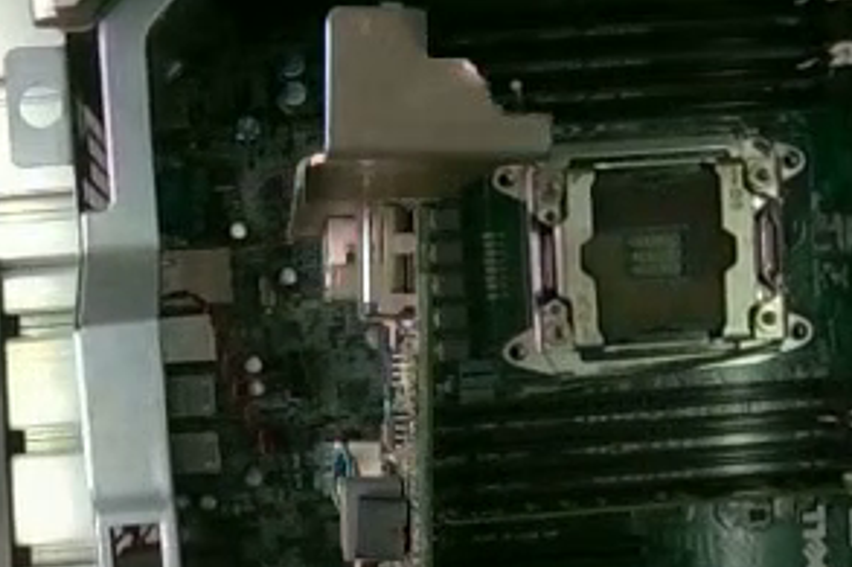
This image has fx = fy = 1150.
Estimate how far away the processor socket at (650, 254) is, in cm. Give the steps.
True size ≈ 8.3 cm
Opposite edges: (530, 263), (782, 246)
Apparent size = √((782 − 530)² + (263 − 246)²) = 253 px
Depth = focal length × true size ÷ apparent size = 1150 × 8.3 ÷ 253 = 37.7 cm
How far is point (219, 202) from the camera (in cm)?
36.8
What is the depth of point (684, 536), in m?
0.38
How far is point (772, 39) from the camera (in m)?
0.36
